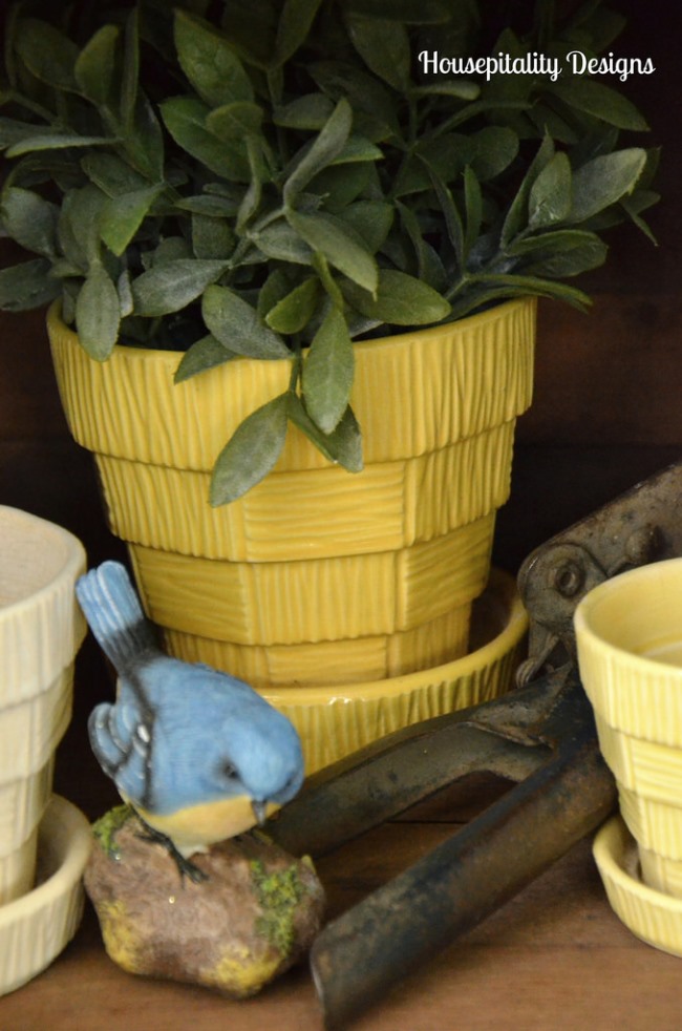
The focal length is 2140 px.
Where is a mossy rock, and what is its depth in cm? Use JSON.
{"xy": [203, 913], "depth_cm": 50.9}
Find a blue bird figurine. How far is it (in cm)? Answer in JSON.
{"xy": [183, 732], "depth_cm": 50.1}
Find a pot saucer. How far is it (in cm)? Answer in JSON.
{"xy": [410, 691], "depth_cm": 59.5}
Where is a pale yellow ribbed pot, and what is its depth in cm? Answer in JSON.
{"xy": [313, 513], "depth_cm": 56.6}
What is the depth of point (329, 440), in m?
0.529
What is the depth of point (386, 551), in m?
0.578
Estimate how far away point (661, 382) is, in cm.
67.1
